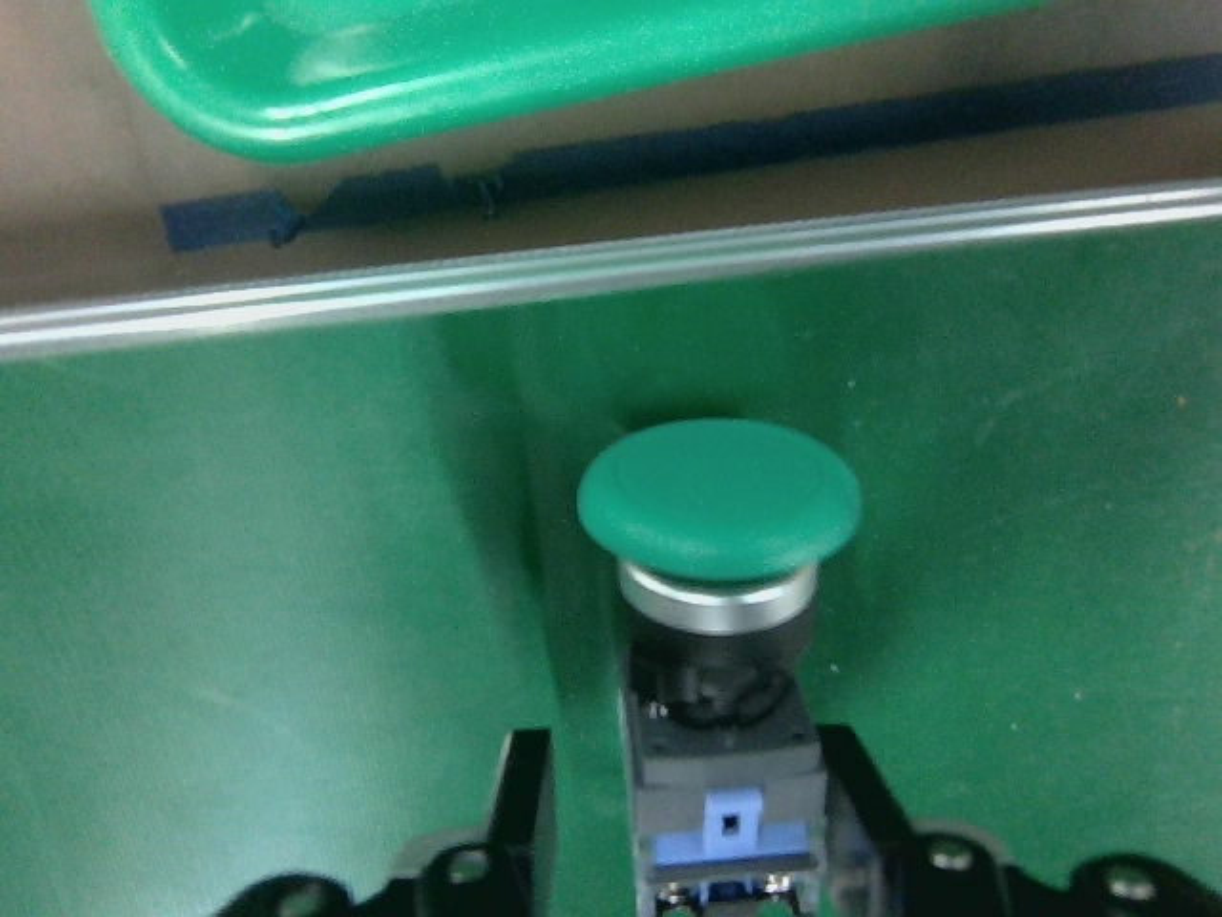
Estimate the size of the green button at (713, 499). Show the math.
Physical span ~ 4.1 cm
Endpoints: (579, 499), (860, 499)
Span in the image = 860 - 579 = 281 px
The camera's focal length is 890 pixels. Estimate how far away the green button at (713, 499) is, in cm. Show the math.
Depth = focal length * physical span / span in the image = 890 * 4.1 / 281 = 13.0 cm
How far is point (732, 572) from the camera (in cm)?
12.1
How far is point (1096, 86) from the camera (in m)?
0.190
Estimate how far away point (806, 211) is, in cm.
19.3
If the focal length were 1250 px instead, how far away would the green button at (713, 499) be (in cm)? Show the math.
Depth = focal length * physical span / span in the image = 1250 * 4.1 / 281 = 18.2 cm
